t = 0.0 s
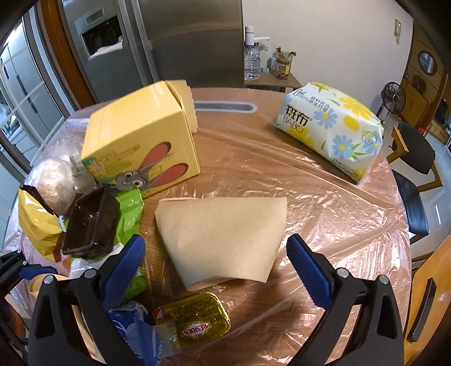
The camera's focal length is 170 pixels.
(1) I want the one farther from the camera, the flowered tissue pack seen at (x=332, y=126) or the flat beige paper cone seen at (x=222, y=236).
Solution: flowered tissue pack
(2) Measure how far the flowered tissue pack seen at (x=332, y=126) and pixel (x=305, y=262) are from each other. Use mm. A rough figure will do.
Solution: 139
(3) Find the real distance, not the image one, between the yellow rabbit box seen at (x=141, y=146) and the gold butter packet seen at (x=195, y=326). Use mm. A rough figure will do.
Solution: 135
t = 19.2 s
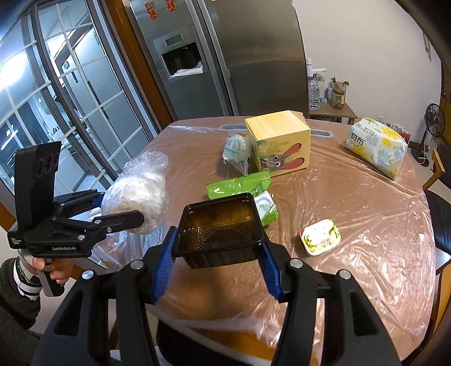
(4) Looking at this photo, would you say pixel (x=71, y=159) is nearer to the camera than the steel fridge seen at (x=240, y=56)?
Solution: No.
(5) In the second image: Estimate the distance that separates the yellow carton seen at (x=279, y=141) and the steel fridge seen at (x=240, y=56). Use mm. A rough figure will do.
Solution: 786
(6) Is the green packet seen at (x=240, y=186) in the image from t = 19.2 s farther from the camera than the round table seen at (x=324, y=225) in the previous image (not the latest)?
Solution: Yes.
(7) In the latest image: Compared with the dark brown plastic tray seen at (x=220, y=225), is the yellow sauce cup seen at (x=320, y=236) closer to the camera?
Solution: No.
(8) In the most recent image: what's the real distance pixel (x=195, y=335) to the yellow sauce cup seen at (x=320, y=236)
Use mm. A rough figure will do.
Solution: 176
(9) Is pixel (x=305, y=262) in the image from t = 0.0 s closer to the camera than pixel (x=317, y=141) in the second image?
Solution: Yes.
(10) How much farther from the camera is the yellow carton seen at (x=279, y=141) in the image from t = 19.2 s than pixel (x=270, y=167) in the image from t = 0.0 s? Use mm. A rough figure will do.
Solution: 51
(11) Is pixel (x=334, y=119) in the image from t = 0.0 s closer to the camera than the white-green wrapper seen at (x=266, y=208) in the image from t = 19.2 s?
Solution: Yes.
